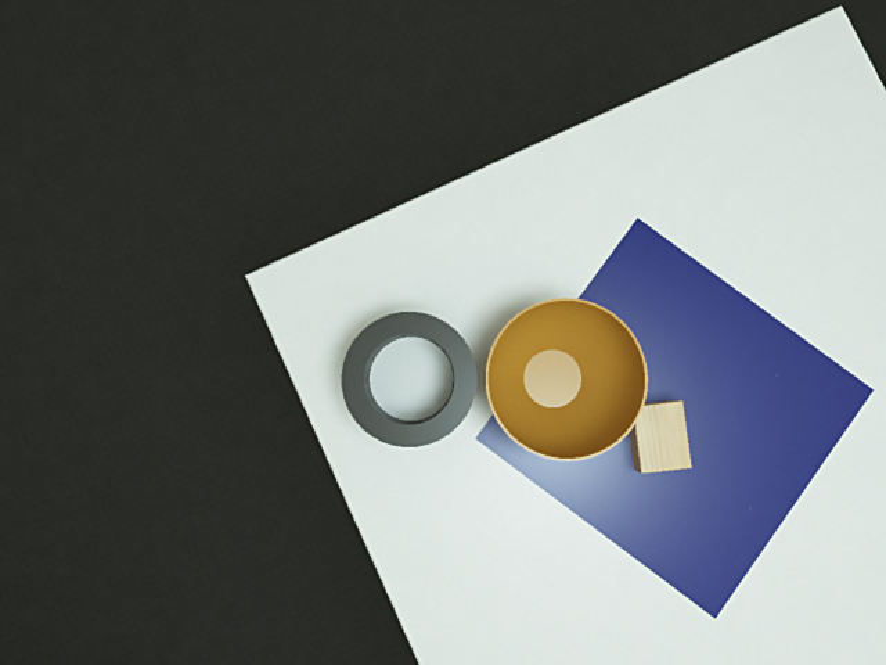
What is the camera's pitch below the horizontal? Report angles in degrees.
approximately 86 deg
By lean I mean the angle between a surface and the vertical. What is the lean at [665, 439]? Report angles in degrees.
approximately 90 deg
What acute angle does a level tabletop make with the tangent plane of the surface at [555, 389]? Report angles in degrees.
approximately 0 deg
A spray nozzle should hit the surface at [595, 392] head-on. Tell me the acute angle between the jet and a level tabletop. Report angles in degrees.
approximately 49 deg
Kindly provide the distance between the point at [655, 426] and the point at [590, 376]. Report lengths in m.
approximately 0.070 m
